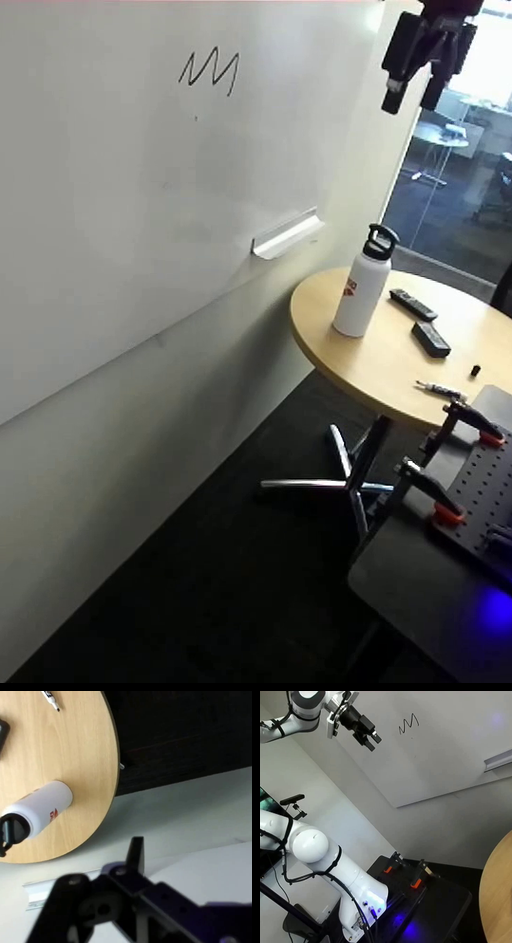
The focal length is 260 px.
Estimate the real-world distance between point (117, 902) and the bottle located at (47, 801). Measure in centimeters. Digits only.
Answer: 60.5
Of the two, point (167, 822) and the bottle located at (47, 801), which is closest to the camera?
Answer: bottle located at (47, 801)
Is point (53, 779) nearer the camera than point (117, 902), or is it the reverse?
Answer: point (117, 902)
